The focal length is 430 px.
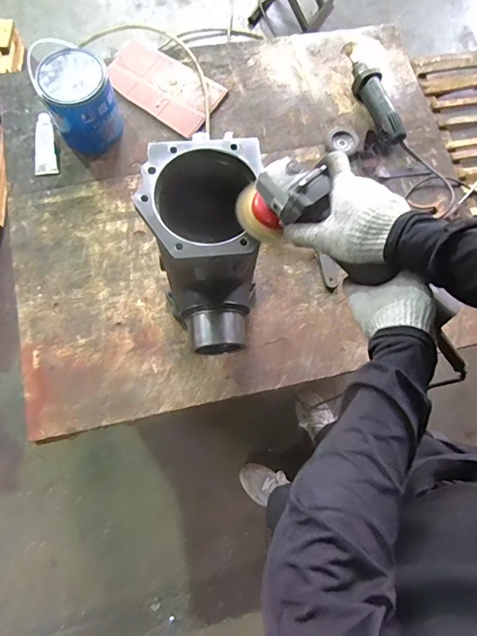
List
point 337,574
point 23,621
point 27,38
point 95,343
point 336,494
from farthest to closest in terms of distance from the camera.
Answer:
point 27,38 → point 23,621 → point 95,343 → point 336,494 → point 337,574

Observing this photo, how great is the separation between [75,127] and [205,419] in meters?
0.979

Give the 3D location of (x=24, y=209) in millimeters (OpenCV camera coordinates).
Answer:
(-483, -245, 978)

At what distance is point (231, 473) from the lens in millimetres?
1467

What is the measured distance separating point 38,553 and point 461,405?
1345 millimetres

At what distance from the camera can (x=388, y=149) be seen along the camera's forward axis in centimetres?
107.1

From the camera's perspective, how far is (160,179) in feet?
1.913

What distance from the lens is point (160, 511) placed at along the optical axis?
129.0 centimetres

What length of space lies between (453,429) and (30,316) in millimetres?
1247

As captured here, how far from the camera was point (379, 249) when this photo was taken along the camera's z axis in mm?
403

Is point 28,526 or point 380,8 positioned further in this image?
point 380,8

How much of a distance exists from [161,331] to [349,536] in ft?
2.212

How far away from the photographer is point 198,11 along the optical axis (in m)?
1.779

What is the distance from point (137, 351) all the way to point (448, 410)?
1.016 metres

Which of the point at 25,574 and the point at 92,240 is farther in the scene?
the point at 25,574

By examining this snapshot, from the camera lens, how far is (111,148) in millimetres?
1042

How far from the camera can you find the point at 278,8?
70.21 inches

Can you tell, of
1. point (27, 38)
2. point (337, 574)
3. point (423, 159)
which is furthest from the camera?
point (27, 38)

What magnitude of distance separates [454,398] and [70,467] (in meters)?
1.192

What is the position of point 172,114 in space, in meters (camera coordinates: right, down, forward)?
(-0.161, -0.496, 1.058)

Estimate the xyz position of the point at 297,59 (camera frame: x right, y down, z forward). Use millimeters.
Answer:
(157, -686, 1148)

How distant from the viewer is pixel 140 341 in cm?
92.0
